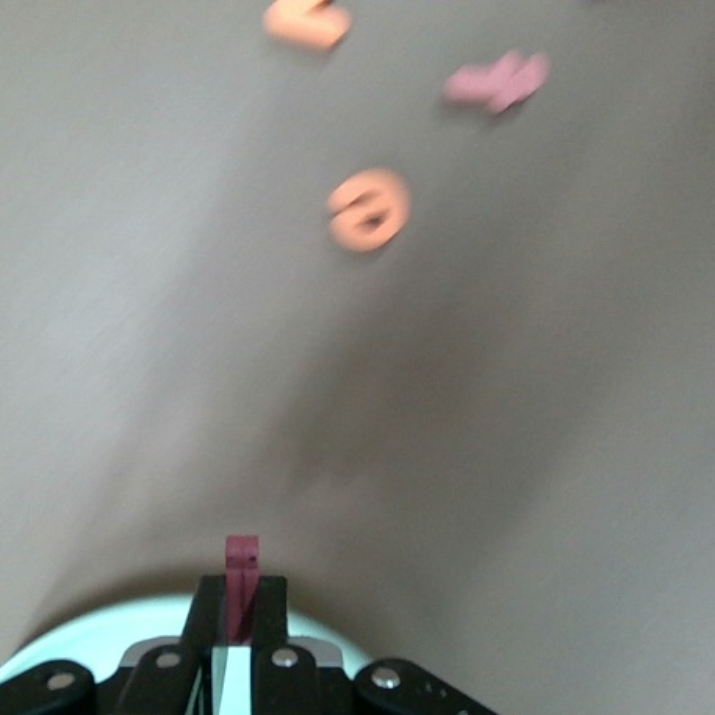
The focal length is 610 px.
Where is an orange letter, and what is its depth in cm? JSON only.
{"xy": [370, 204], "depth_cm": 21.8}
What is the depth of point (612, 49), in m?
0.22
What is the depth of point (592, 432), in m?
0.24
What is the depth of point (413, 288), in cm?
23.0
